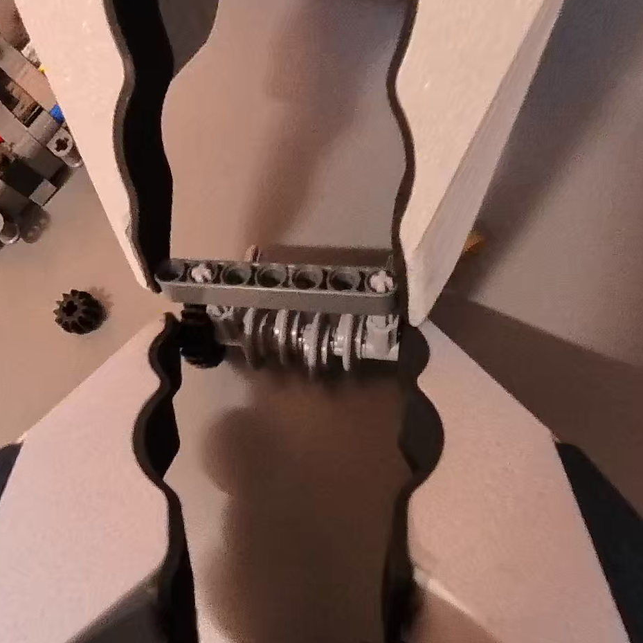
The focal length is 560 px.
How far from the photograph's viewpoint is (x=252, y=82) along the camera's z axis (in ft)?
0.607

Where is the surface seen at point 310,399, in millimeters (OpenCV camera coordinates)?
(-4, 23, 154)

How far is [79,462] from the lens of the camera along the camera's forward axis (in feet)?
0.272

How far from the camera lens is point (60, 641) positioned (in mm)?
57

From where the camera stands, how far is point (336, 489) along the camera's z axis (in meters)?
0.146

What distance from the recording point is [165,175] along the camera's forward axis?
123mm

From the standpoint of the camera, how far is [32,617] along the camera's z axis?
2.35 inches

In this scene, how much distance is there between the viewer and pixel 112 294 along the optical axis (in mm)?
171

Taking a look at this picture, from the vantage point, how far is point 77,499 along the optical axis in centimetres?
7.6

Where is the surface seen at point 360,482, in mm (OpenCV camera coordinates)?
(10, 44, 145)

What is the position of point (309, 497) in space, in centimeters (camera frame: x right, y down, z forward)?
(-0.4, 4.9, 14.6)

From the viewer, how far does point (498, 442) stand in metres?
0.092
